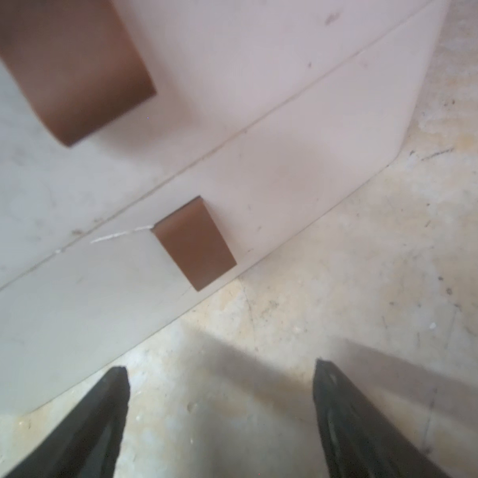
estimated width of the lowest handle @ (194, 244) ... 0.8 inches
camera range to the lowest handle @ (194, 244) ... 3.9 inches
